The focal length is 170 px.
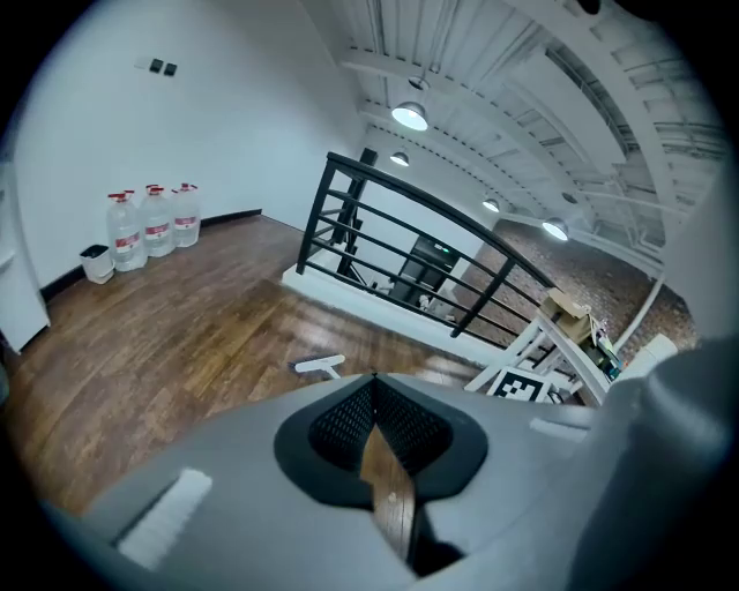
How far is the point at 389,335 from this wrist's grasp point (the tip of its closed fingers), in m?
1.253

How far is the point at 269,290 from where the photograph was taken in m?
1.162

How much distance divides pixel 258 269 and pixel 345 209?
1178 millimetres

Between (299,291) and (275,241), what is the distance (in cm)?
93.0

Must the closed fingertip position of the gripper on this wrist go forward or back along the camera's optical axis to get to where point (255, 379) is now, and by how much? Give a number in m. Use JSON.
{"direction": "forward", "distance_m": 0.544}

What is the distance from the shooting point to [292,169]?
2.603 metres

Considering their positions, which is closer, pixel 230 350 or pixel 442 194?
pixel 230 350

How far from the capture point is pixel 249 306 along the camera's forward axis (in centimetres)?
96.5

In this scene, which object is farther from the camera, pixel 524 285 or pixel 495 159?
pixel 524 285

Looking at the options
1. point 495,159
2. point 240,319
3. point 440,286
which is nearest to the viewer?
point 240,319

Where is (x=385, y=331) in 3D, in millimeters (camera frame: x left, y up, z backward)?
(-116, -323, -1334)

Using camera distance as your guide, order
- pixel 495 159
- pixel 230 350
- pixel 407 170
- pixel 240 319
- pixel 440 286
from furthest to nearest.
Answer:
pixel 440 286
pixel 407 170
pixel 495 159
pixel 240 319
pixel 230 350

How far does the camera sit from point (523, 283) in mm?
3692

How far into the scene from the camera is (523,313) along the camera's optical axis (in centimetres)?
338.8

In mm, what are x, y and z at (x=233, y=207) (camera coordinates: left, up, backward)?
(1758, 1077, -1782)

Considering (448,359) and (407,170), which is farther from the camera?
(407,170)

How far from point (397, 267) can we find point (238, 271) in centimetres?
589.5

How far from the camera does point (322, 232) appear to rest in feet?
4.721

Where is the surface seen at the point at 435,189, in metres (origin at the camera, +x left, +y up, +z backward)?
(-2.169, 3.333, -5.094)

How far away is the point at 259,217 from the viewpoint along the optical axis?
2.216 metres

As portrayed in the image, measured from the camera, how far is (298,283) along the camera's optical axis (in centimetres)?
129.8

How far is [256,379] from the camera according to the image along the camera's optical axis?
0.658 meters

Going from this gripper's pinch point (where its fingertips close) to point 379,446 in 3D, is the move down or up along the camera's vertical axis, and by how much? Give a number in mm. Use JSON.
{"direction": "down", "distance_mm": 643}

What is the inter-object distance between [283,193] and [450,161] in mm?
5209

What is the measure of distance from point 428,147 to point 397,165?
1.174m

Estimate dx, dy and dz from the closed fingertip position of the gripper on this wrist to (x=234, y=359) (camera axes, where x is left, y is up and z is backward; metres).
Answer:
(0.650, -0.276, -0.564)

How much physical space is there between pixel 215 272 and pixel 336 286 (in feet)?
3.105
